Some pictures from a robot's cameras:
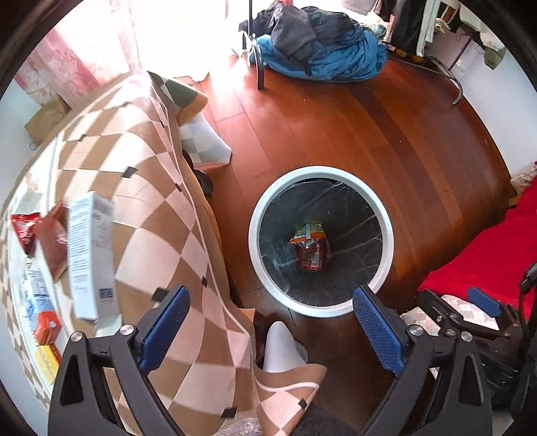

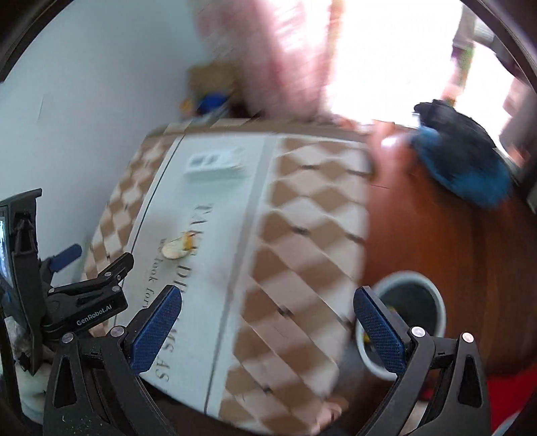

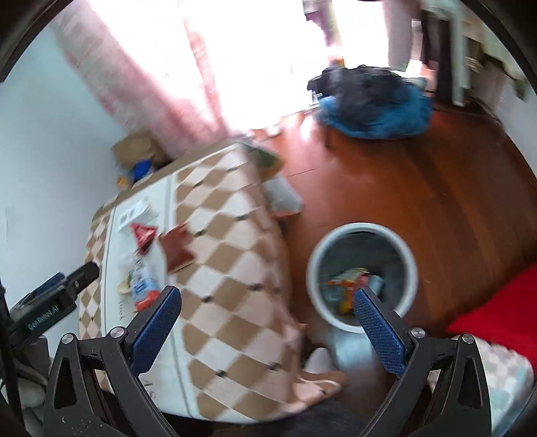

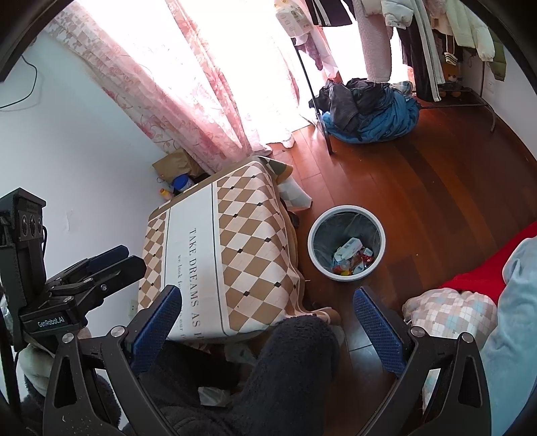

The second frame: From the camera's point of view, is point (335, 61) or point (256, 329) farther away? point (335, 61)
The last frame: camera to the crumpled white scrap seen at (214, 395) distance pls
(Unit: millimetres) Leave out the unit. 660
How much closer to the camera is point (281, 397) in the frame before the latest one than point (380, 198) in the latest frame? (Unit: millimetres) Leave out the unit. 663
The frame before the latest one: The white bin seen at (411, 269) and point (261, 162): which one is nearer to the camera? white bin seen at (411, 269)
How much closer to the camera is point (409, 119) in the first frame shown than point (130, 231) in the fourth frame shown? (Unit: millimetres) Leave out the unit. 332
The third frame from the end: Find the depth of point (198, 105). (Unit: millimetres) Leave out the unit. 986
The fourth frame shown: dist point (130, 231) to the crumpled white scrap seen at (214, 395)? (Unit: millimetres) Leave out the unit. 993
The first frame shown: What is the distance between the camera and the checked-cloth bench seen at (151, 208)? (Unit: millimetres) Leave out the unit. 162
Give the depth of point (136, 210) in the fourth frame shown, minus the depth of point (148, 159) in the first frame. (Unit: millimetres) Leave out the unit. 947
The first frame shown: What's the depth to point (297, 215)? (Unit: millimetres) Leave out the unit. 476
